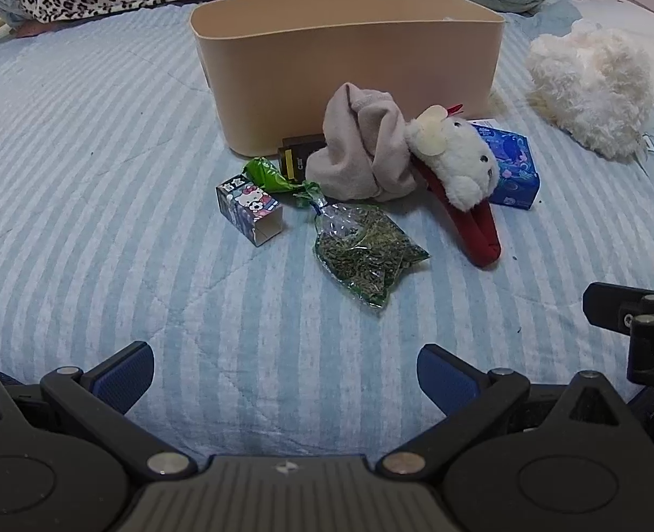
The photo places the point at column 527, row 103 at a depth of 427 mm.
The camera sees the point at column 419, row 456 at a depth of 65 mm.
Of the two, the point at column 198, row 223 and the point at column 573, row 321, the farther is the point at column 198, row 223.
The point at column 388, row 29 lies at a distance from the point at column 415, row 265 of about 185 mm.
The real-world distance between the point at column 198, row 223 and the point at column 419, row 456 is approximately 271 mm.
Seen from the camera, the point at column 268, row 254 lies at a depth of 282 mm.
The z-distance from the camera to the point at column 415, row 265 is 277 mm.
